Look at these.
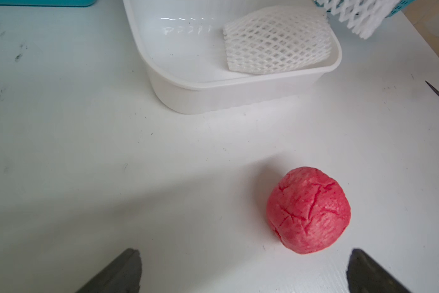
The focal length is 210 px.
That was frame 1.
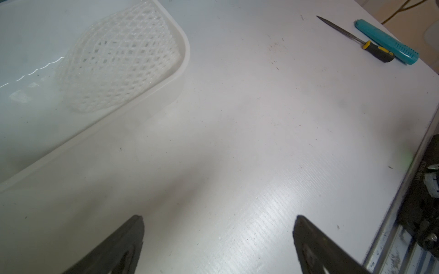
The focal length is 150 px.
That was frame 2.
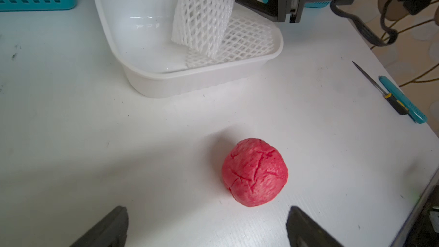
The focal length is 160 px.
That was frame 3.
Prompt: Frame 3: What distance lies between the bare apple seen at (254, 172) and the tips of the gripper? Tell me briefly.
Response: About 8.5cm straight-line.

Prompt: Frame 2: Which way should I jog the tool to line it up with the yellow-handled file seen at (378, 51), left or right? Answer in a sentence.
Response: For the yellow-handled file seen at (378, 51), it's right.

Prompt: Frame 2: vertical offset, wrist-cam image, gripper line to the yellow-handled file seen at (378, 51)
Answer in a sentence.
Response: You need 9.1cm up.

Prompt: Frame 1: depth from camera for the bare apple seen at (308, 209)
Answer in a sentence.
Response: The camera is 17.4cm from the bare apple seen at (308, 209).

